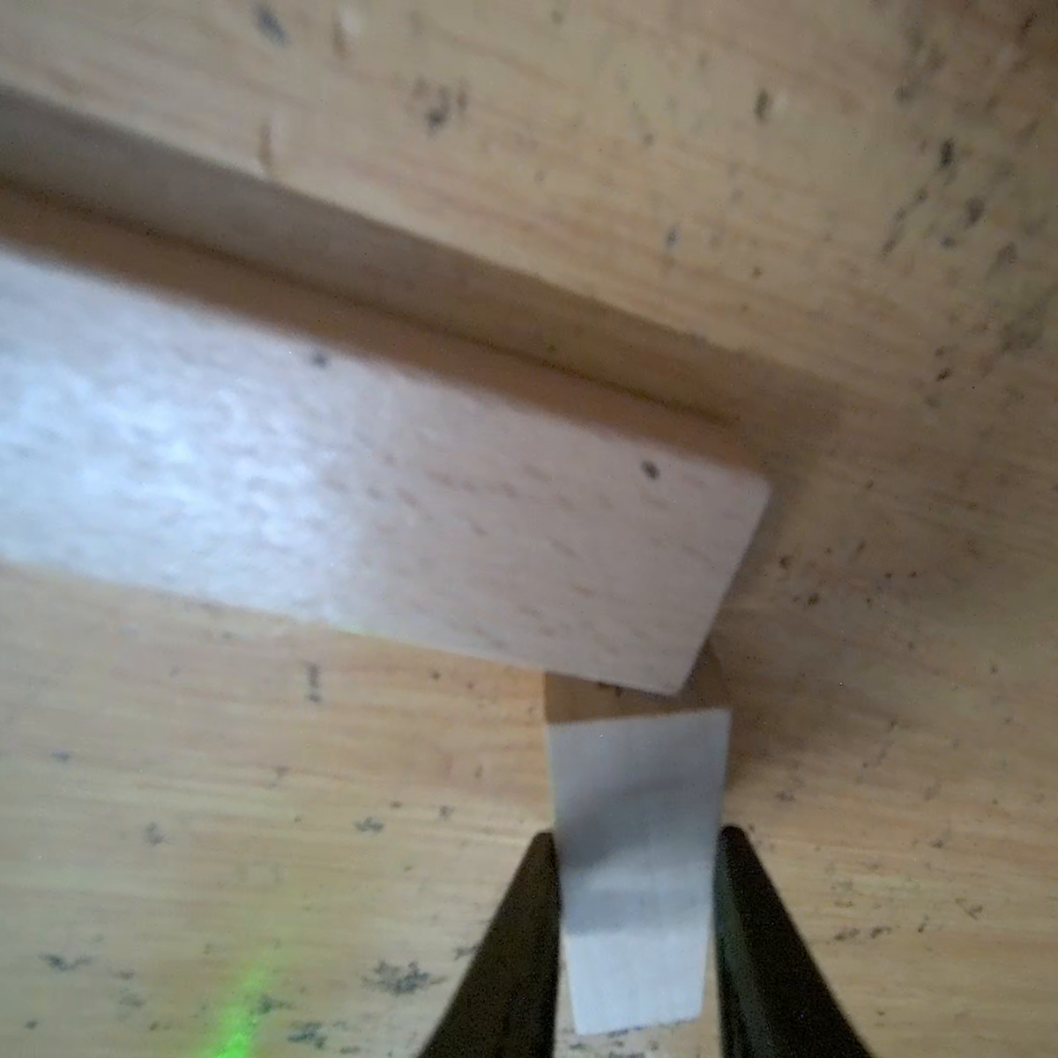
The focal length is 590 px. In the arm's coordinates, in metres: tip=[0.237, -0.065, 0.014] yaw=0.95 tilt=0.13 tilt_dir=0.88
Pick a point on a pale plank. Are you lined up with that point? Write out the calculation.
Pale plank: at (636, 780)
Spot straight below the gripper: (619, 864)
Offset right in the picture ≈ 0.001 m
Offset up in the picture ≈ 0.025 m
Picture right, in the arm's axes = (cos(yaw), sin(yaw)) = (cos(0.95), sin(0.95)) = (0.582, 0.813)
Picture up, in the arm's axes = (-sin(yaw), cos(yaw)) = (-0.813, 0.582)
Move = offset right × picture right + offset up × picture up = 0.001 × (0.582, 0.813) + 0.025 × (-0.813, 0.582) = (-0.020, 0.015) m
Goal = tip + move = (0.237, -0.065) + (-0.020, 0.015) = (0.217, -0.050) m
Length of the move = √((-0.020)² + 0.015²) = 0.025 m
Lined up (within 0.02 m)? 0.025 ≥ 0.02, so no
